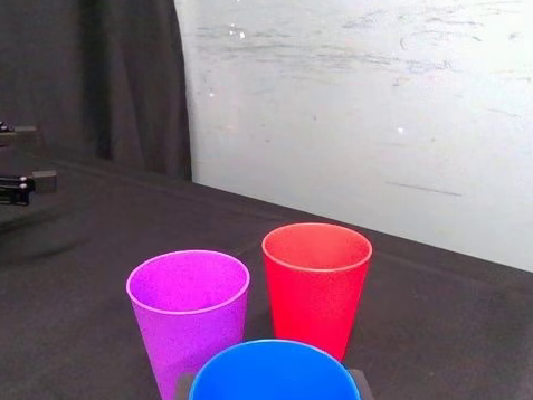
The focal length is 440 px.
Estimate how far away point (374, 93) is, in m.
0.698
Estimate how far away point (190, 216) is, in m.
0.512
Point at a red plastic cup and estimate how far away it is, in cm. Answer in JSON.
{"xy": [301, 247], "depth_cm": 29.4}
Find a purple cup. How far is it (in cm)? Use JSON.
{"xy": [187, 294], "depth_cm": 26.6}
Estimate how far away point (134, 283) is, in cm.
23.2
